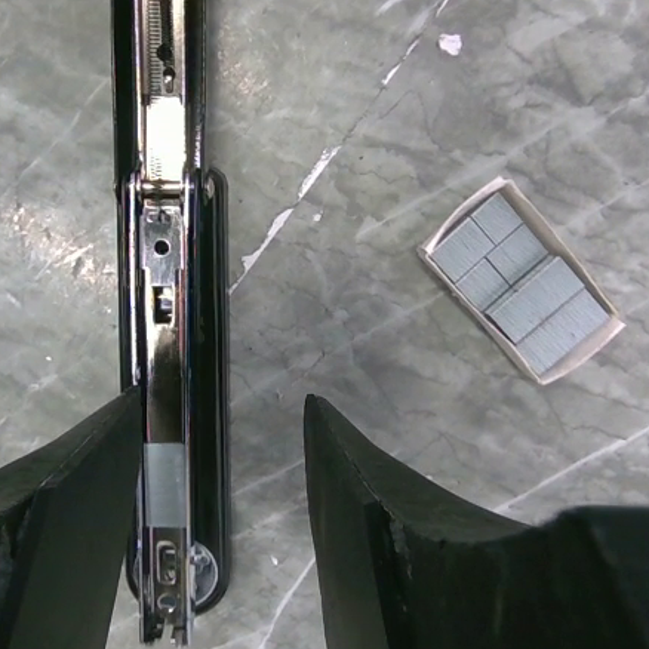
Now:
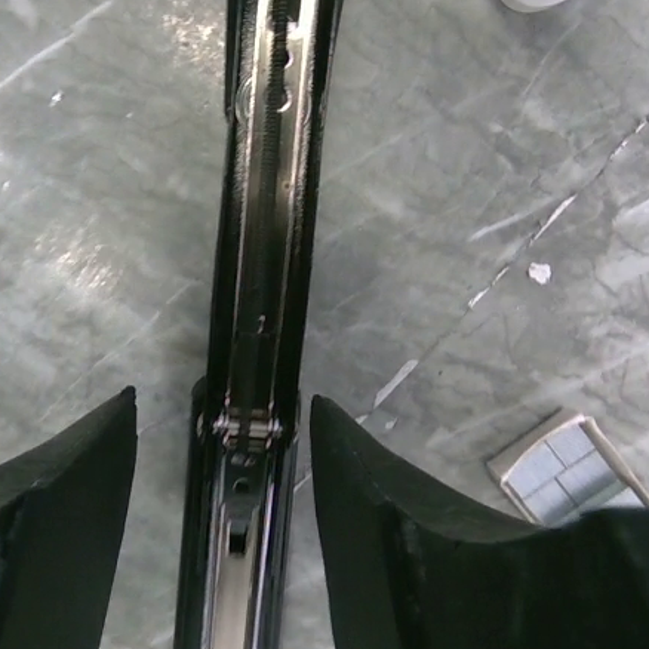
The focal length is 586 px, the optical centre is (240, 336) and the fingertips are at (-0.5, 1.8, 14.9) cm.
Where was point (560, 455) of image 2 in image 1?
[489, 232]
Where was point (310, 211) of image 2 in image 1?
out of view
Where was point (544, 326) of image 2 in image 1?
[460, 101]
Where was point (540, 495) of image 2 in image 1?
[472, 277]
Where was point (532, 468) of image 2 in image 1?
[462, 248]
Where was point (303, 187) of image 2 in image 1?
out of view
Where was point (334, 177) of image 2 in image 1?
out of view
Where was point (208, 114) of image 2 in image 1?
out of view
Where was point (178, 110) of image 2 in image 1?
out of view
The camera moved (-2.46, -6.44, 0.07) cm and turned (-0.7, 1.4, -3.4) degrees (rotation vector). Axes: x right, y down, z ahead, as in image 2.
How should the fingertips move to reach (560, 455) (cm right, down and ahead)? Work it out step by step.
Same point in image 1: (489, 232)
Lens distortion: small
Corrected for the turn = (489, 232) rotated by (0.7, -1.4, 3.4) degrees = (479, 240)
Parallax in y = 240 - 455 = -215 px
Pixels from centre = 240 - 336 = -96 px
Depth = (focal length * move down - pixels from centre * move ahead) / parallax = (586 * (-6.44) - (-96) * 0.07) / (-215) = (-3773.84 - (-6.72)) / (-215) = -3767.12 / (-215) = 17.5 cm
Right of the camera ~ 9.7 cm
Down from the camera ~ 3.6 cm
From the fingertips = (right, down, depth) - fingertips = (9.7, 3.6, 17.5) - (-0.5, 1.8, 14.9) = (10.2, 1.8, 2.6) cm
If I closed now, would that point be between the fingertips? no
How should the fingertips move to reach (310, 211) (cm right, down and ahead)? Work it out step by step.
Same point in image 1: out of view, so can't triangulate
Estimated depth ~ 13.2 cm
Right of the camera = (x - centre x) * depth / focal length = (310 - 240) * 13.2 / 586 = 1.6 cm
Down from the camera = (y - centre y) * depth / focal length = (211 - 336) * 13.2 / 586 = -2.8 cm
From the fingertips = (right, down, depth) - fingertips = (1.6, -2.8, 13.2) - (-0.5, 1.8, 14.9) = (2.1, -4.6, -1.7) cm
If I closed now, would that point be between the fingertips? no
